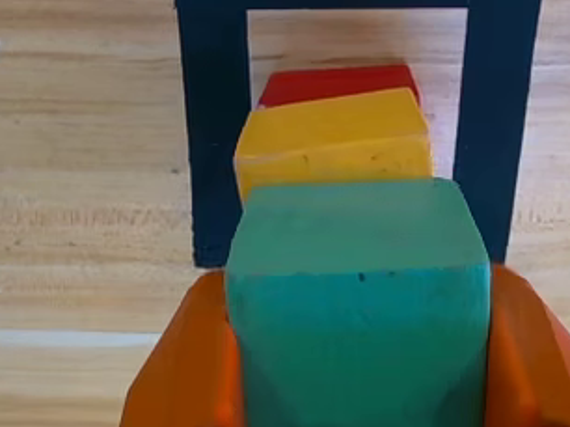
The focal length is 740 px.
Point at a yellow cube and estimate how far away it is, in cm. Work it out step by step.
Location: (334, 144)
Endpoints: (235, 157), (427, 130)
Span in pixels = sqrt((427 - 235)**2 + (157 - 130)**2) = 194 px
Real span ~ 3.9 cm
Distance = focal length * real span / span in pixels = 740 * 3.9 / 194 = 14.9 cm
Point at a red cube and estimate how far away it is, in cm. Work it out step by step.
Location: (338, 84)
Endpoints: (265, 86), (416, 84)
Span in pixels = sqrt((416 - 265)**2 + (86 - 84)**2) = 151 px
Real span ~ 4.1 cm
Distance = focal length * real span / span in pixels = 740 * 4.1 / 151 = 20.1 cm
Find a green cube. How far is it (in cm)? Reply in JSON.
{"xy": [358, 330], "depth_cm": 11.8}
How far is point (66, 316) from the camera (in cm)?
25.7
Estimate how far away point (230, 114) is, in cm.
22.2
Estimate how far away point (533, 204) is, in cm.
23.0
